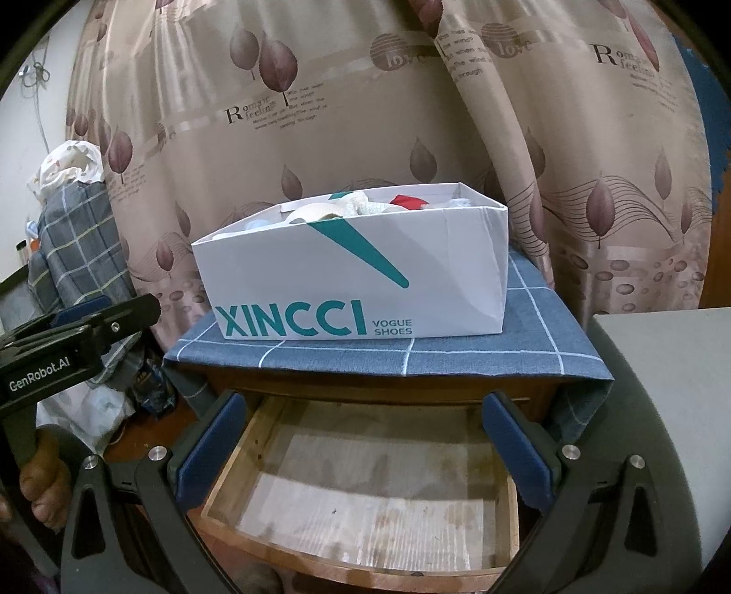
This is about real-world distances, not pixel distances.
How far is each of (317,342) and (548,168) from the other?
1.553 feet

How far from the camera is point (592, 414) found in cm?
18.9

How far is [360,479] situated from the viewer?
346 millimetres

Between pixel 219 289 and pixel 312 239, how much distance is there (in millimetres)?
121

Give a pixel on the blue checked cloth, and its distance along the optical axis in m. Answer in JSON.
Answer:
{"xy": [457, 357], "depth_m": 0.207}

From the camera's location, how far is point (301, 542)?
0.866 ft

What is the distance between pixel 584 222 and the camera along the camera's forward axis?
34.7 centimetres

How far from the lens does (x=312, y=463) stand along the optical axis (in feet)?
1.234

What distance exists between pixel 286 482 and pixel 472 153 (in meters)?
0.635

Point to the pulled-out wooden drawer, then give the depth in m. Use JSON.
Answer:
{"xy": [361, 485], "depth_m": 0.337}

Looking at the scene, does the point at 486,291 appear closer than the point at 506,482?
Yes

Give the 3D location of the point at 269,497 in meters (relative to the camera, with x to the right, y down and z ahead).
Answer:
(-0.137, 0.271, 0.326)

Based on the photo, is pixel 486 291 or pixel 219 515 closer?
pixel 486 291

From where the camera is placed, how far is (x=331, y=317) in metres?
0.251

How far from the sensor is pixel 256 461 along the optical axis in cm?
36.2

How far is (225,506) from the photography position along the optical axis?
274 millimetres

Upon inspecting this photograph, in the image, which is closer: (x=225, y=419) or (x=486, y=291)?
(x=225, y=419)

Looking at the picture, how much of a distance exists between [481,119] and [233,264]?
356mm

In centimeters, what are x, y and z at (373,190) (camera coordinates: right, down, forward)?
(1.4, -18.0, 39.3)
